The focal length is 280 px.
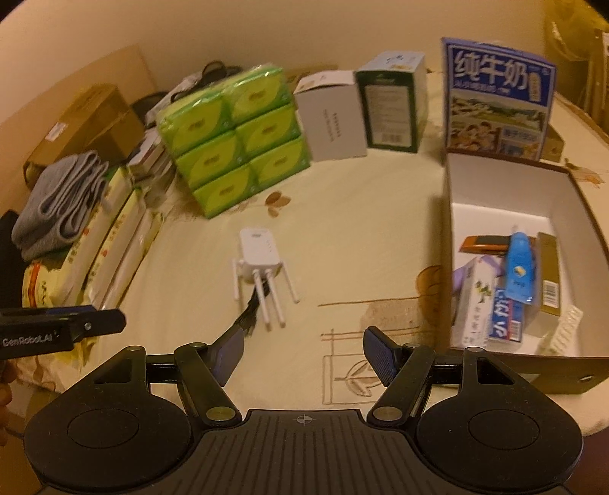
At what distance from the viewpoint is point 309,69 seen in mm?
1029

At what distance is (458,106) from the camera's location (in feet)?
1.392

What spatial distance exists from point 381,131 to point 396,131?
0.037 m

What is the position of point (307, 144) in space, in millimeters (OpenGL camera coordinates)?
(10, 277, -620)

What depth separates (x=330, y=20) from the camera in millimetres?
866

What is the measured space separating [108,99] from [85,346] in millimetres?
787

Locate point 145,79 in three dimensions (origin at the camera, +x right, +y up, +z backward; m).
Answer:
(-0.806, 0.945, -1.058)

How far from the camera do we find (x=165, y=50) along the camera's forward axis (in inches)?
38.80

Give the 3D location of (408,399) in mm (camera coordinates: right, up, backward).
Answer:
(26, -34, -63)

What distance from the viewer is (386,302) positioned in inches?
15.19

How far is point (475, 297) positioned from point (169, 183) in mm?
809

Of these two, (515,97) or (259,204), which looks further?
(259,204)

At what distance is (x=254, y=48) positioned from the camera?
0.992 m

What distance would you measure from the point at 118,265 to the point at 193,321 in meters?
0.252

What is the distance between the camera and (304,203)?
56.2cm

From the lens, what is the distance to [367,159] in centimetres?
61.9

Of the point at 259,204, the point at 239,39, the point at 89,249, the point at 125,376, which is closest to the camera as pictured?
the point at 125,376

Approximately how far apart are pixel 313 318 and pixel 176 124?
16.58 inches

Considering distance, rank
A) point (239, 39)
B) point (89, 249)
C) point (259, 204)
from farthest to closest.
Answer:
point (239, 39), point (259, 204), point (89, 249)

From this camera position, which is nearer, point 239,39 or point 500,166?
point 500,166

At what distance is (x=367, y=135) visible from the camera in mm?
625

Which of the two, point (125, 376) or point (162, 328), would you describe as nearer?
point (125, 376)

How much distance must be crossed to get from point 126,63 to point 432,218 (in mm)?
1468
